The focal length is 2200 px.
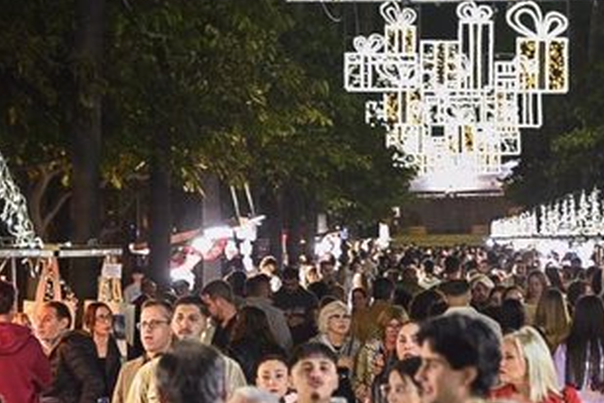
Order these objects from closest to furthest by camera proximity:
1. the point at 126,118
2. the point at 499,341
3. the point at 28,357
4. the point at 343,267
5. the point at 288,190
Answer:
1. the point at 499,341
2. the point at 28,357
3. the point at 126,118
4. the point at 343,267
5. the point at 288,190

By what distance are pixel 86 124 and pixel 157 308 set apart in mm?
10514

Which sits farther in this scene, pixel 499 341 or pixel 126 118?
pixel 126 118

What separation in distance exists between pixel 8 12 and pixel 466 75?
25.7m

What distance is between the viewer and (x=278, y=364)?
1010 centimetres

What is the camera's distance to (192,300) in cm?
1376

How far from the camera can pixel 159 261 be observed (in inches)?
1146

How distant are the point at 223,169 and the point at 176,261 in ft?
20.8

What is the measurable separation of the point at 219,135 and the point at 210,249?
7.35 meters

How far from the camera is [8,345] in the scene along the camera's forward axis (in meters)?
13.7

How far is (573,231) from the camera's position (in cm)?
6002

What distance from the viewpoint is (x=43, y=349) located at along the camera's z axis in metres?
15.0

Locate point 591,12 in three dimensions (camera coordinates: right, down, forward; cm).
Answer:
(952, -621, 7188)

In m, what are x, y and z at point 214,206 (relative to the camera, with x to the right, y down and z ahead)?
(-1.72, 0.09, 43.26)

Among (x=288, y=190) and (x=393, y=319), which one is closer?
(x=393, y=319)

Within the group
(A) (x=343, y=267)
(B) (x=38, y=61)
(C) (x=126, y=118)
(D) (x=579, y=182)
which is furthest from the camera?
(D) (x=579, y=182)

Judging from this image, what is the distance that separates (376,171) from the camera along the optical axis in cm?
7415

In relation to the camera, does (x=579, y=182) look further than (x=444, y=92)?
Yes

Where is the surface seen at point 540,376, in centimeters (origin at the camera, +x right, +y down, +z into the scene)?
(117, 86, 1072)

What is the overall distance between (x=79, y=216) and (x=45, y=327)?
24.5 ft

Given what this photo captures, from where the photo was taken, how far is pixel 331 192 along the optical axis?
203 ft

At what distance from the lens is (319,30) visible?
5322 centimetres

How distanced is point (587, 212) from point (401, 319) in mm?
42401
